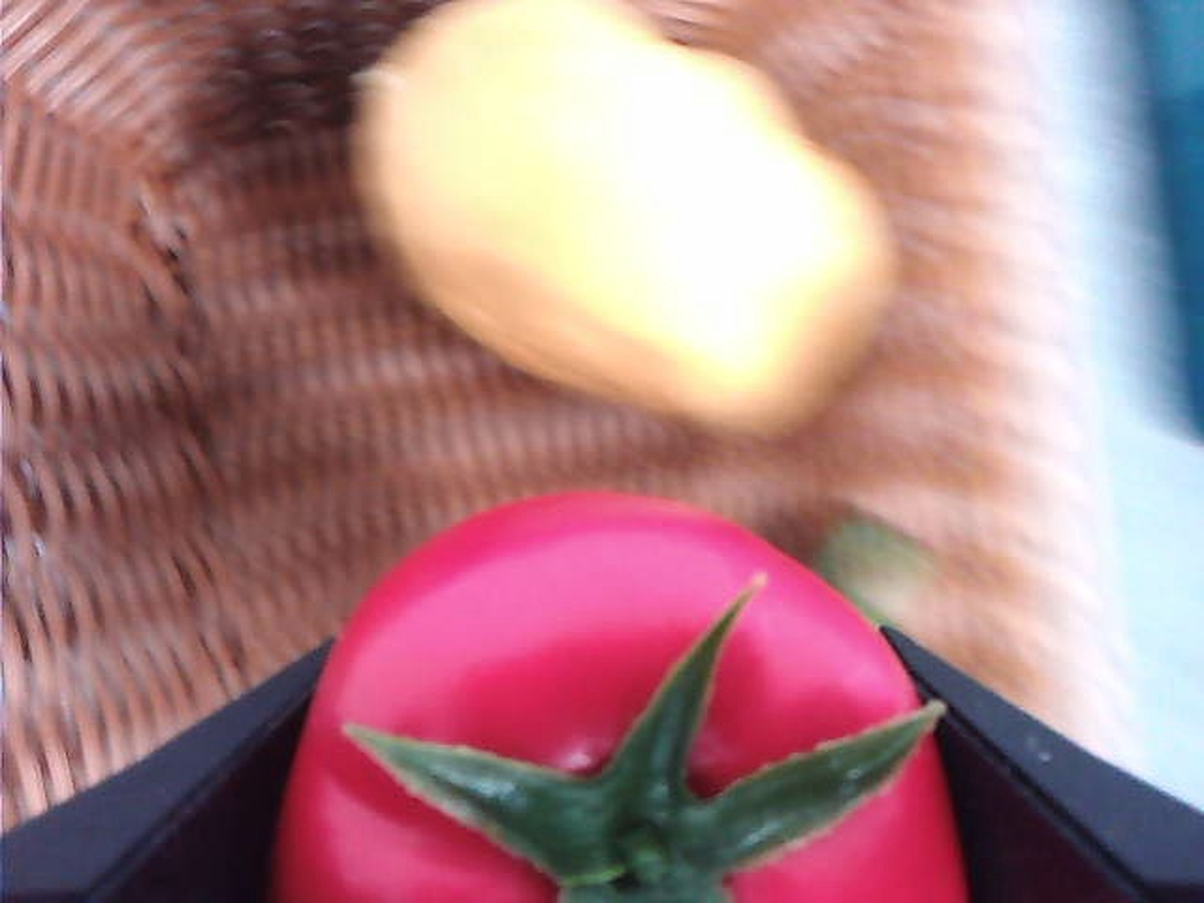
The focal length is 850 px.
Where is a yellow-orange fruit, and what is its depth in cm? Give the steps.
Position in the image: (621, 236)
Edge pixels: (536, 373), (691, 49)
Apparent size = √((691 − 536)² + (373 − 49)²) = 359 px
True size ≈ 5.8 cm
Depth = focal length × true size ÷ apparent size = 850 × 5.8 ÷ 359 = 13.7 cm
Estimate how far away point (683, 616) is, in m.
0.097
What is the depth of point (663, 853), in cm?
8.3
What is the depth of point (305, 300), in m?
0.185
